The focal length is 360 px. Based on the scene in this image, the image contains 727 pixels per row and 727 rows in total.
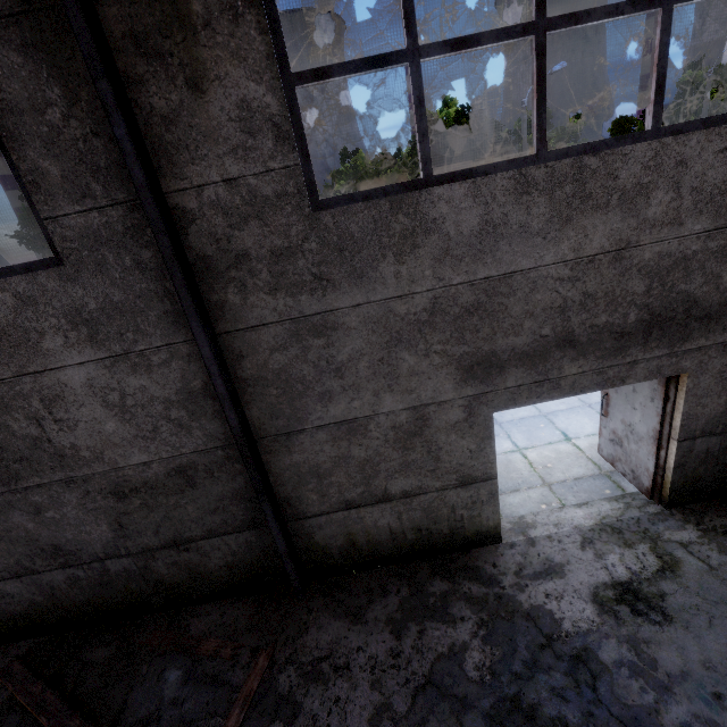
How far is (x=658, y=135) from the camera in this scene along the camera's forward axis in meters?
3.46

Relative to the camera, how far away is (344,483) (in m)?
4.66

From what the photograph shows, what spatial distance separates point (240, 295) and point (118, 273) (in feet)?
3.78

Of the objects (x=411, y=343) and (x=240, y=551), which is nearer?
(x=411, y=343)

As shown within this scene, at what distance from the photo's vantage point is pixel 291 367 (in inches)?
158

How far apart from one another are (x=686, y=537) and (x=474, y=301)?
438cm

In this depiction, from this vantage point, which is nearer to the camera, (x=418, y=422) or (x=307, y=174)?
(x=307, y=174)

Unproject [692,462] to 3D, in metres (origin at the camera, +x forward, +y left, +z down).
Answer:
(4.94, -4.47, 1.35)

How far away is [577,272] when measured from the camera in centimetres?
384

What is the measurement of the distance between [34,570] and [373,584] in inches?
178

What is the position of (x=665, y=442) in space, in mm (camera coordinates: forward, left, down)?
(4949, -4106, 1075)

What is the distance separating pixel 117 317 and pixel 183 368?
31.2 inches

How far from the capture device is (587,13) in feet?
10.1

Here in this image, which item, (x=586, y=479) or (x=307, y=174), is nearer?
(x=307, y=174)

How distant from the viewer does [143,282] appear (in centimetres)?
357

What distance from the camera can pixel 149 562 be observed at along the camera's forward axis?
4926 millimetres

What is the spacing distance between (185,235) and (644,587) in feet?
21.1

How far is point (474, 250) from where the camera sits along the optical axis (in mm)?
3682

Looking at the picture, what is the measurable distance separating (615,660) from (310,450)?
3892 millimetres

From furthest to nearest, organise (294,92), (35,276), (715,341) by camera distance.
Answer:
(715,341), (35,276), (294,92)

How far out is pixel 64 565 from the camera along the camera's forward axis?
4.84 m

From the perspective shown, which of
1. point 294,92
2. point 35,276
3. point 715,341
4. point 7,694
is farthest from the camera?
point 7,694

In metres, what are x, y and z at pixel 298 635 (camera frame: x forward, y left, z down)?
(4.62, 0.83, 3.46)
